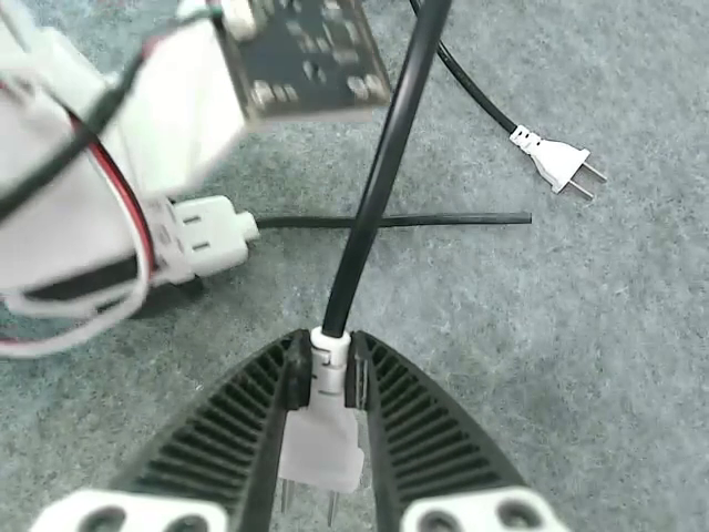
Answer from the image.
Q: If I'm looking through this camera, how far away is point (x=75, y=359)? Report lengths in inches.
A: 8.5 inches
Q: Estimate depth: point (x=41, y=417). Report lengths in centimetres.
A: 20.9 centimetres
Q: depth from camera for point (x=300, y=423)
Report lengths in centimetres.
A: 14.0 centimetres
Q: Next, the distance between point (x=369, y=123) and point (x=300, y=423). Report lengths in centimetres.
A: 16.8 centimetres
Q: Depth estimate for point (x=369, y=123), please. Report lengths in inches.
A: 10.2 inches
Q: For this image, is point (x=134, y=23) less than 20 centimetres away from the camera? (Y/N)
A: N
